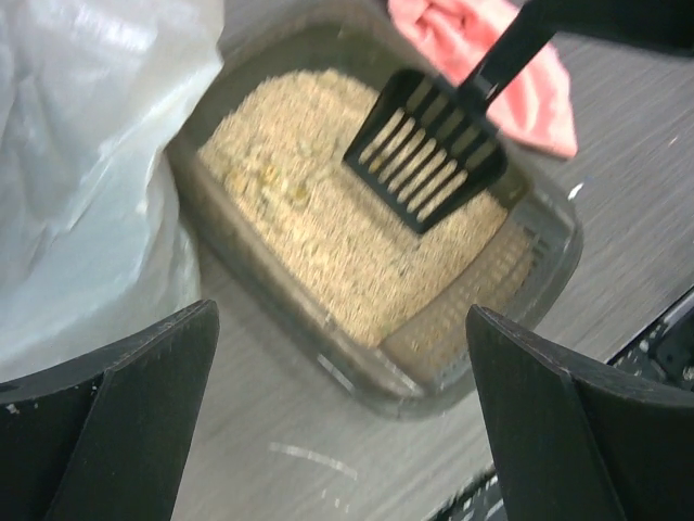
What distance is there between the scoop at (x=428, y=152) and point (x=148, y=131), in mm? 193 mm
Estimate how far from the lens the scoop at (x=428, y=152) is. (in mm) 318 mm
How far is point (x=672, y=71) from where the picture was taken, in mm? 529 mm
